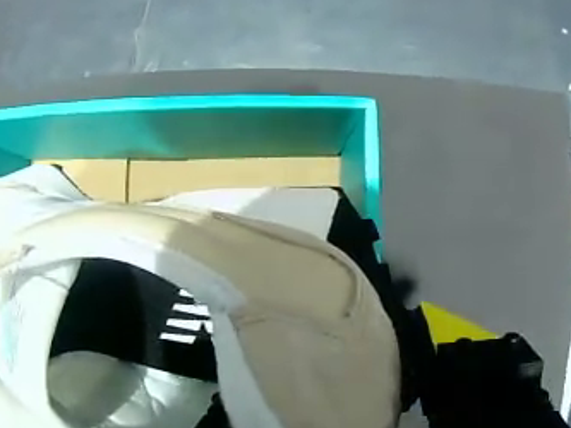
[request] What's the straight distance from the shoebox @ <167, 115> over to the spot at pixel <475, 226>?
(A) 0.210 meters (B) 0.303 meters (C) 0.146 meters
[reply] B
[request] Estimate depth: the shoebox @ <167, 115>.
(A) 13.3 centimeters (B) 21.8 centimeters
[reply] B
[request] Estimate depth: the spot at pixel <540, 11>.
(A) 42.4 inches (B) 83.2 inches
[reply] A
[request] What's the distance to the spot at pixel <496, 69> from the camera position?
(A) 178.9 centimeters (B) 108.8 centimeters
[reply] B
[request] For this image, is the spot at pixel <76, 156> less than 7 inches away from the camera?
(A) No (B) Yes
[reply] A
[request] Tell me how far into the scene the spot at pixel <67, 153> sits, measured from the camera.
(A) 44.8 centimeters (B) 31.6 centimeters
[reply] B
